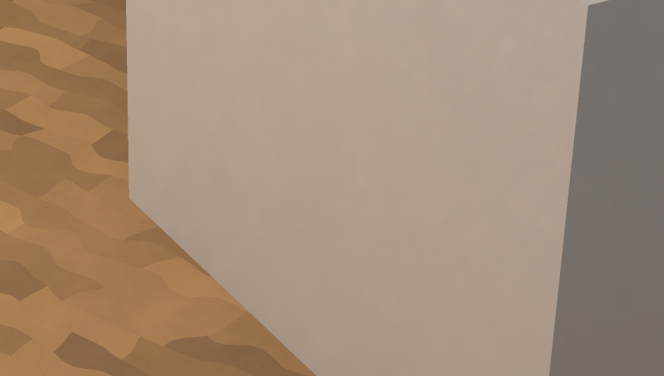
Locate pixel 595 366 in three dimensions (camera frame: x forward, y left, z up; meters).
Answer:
(0.704, -0.088, -0.060)

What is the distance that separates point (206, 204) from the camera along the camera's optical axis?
34.82 inches

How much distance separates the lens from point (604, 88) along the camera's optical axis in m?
0.646

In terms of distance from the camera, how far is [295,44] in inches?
30.88

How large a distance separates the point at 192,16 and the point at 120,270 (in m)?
0.120

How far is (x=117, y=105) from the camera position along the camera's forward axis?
102.9cm

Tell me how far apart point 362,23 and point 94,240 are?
229 millimetres

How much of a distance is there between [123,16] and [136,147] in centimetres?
20.1

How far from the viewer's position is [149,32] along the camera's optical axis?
0.891 metres

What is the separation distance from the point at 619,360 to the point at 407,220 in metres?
0.092

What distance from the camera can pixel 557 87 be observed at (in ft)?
2.129

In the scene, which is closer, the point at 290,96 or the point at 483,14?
the point at 483,14

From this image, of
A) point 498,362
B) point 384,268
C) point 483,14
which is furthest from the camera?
point 384,268

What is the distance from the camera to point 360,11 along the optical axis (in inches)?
29.07

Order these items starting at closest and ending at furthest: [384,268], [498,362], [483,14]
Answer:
[483,14], [498,362], [384,268]

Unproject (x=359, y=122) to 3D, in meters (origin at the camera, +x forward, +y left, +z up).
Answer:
(0.758, -0.010, 0.024)

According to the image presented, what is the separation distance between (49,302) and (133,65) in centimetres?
11.2

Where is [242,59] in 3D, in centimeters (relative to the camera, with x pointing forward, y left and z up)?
(82.4, 3.5, 5.0)

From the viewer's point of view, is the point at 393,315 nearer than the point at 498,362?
No

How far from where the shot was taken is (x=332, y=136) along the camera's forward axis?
0.778 m

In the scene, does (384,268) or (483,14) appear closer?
(483,14)

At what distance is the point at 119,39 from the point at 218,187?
0.798 ft

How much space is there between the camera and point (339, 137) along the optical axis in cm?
77.3
